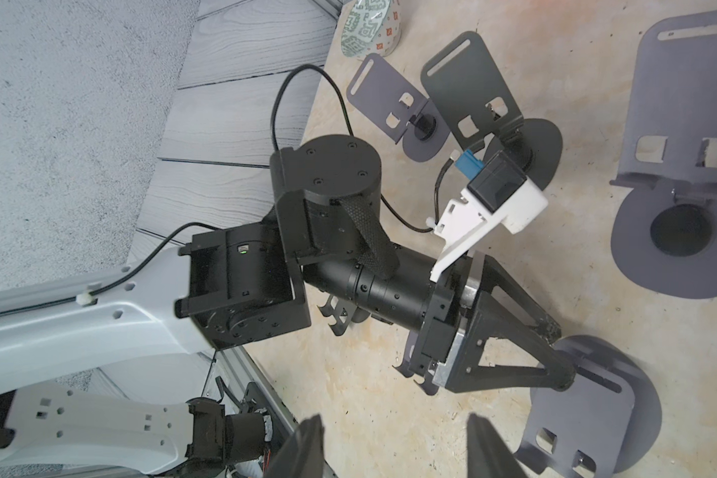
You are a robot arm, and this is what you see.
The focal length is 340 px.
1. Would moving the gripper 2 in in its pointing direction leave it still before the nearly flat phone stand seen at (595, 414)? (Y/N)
Y.
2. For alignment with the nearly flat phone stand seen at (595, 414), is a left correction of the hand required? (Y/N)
N.
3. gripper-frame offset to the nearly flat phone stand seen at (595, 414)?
Right by 5.4 in, down by 4.8 in, forward by 3.8 in.
